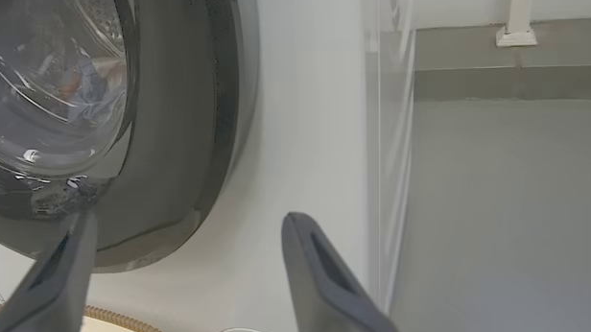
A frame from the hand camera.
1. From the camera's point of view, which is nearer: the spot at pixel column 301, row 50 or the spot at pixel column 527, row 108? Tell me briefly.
The spot at pixel column 301, row 50, by the look of it.
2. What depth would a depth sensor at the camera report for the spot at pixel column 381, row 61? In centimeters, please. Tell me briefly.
I'd estimate 32.4 cm.
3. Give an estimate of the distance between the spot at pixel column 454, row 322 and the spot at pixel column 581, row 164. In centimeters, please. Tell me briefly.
Straight line: 37.1 cm.
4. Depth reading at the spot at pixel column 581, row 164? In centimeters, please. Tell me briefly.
About 81.3 cm.
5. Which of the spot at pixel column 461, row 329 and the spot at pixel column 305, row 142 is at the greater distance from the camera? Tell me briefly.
It's the spot at pixel column 461, row 329.
